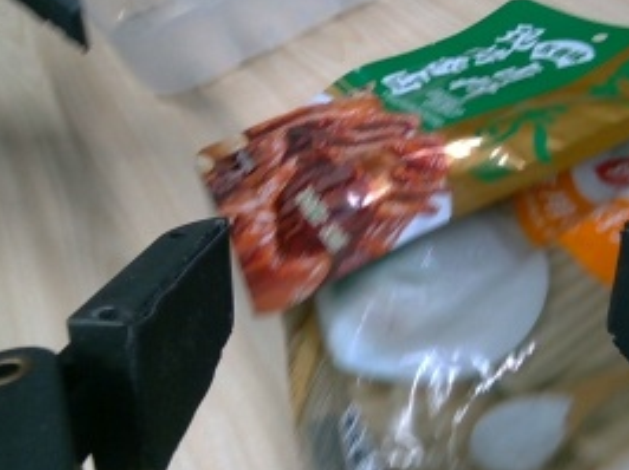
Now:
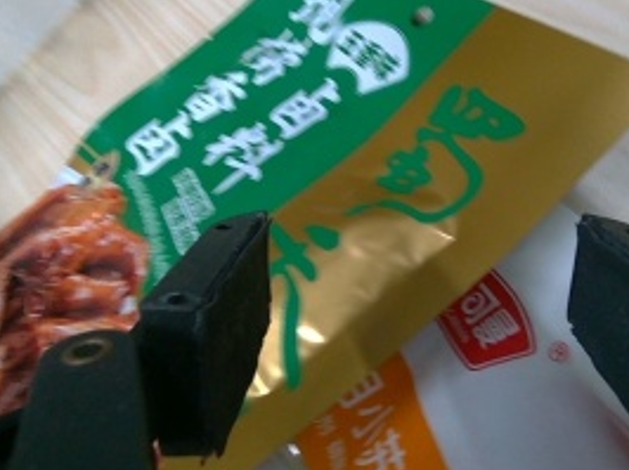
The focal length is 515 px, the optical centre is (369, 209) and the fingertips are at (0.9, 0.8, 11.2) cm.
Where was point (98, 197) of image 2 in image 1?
[360, 101]
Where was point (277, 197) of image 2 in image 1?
[510, 100]
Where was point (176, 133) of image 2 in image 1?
[420, 78]
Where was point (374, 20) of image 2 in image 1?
[563, 39]
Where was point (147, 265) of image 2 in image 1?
[420, 121]
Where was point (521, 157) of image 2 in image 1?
out of view
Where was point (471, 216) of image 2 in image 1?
out of view
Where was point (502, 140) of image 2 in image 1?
out of view
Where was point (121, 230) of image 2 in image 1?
[388, 112]
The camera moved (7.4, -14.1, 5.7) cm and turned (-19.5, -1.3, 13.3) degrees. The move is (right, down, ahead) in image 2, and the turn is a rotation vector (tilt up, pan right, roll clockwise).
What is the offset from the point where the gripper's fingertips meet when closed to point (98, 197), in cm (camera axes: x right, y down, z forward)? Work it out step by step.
Match in image 1: (360, 101)
Lens distortion: small
With the camera's turn undone = (360, 101) rotated by (19.5, 1.3, -13.3) degrees = (321, -98)
Parallax in y = -98 − 197 = -295 px
Pixels from centre = -98 − 209 = -307 px
Depth = (focal length × move down − pixels from centre × move ahead) / parallax = (515 × (-14.1) − (-307) × 5.7) / (-295) = (-7261.5 − (-1749.9)) / (-295) = -5511.6 / (-295) = 18.7 cm
Right of the camera = (x − centre x) × depth / focal length = (98 − 369) × 18.7 / 515 = -9.8 cm
Down from the camera = (y − centre y) × depth / focal length = (197 − 209) × 18.7 / 515 = -0.4 cm
Offset = (right, down, depth) − fingertips = (-9.8, -0.4, 18.7) − (0.9, 0.8, 11.2) = (-10.7, -1.2, 7.5) cm
Is that point where the fingertips would close? no
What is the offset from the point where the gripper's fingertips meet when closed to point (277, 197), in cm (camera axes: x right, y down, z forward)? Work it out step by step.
Match in image 1: (510, 100)
Lens distortion: small
With the camera's turn undone = (510, 100) rotated by (19.5, 1.3, -13.3) degrees = (490, -145)
Parallax in y = -145 − 197 = -342 px
Pixels from centre = -145 − 209 = -354 px
Depth = (focal length × move down − pixels from centre × move ahead) / parallax = (515 × (-14.1) − (-354) × 5.7) / (-342) = (-7261.5 − (-2017.8)) / (-342) = -5243.7 / (-342) = 15.3 cm
Right of the camera = (x − centre x) × depth / focal length = (277 − 369) × 15.3 / 515 = -2.7 cm
Down from the camera = (y − centre y) × depth / focal length = (197 − 209) × 15.3 / 515 = -0.4 cm
Offset = (right, down, depth) − fingertips = (-2.7, -0.4, 15.3) − (0.9, 0.8, 11.2) = (-3.6, -1.2, 4.1) cm
Is that point where the fingertips would close? no
